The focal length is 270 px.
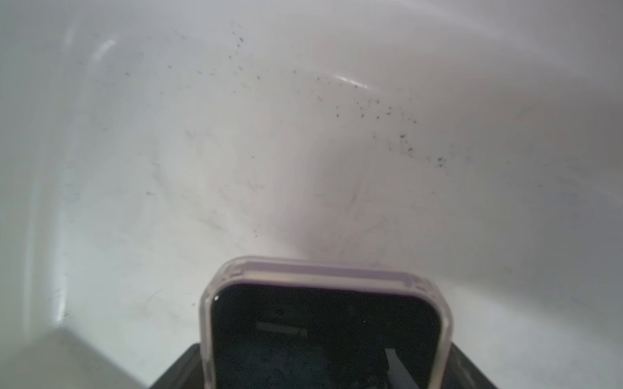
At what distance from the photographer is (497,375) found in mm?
117

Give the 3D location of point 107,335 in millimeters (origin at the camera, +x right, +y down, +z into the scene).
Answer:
(-126, 81, 173)

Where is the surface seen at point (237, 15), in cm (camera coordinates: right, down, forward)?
(-3.2, -7.3, 11.8)

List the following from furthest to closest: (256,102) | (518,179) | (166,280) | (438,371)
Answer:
(166,280), (256,102), (518,179), (438,371)

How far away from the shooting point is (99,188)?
0.509 feet

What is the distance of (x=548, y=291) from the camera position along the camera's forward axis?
10.6 centimetres

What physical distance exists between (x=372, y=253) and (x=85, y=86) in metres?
0.170

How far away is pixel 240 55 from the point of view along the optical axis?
0.122 metres

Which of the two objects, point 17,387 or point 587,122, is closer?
point 587,122

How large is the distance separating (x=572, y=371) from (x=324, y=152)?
0.435 ft

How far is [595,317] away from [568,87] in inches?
3.28

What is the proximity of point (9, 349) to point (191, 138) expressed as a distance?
0.498 ft

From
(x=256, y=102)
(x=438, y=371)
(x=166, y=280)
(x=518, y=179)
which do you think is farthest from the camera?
(x=166, y=280)

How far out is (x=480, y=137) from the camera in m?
0.103

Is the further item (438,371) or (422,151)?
(422,151)

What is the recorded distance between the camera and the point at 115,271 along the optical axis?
16.3cm

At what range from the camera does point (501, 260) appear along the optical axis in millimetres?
109

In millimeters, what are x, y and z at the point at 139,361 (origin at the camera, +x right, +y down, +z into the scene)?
(-106, 96, 171)

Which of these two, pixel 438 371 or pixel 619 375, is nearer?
pixel 438 371

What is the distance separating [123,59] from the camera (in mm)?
139

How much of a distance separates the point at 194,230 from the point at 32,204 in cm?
10.4

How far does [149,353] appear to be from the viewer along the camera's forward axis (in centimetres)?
16.8

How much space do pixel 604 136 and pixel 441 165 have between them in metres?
0.053
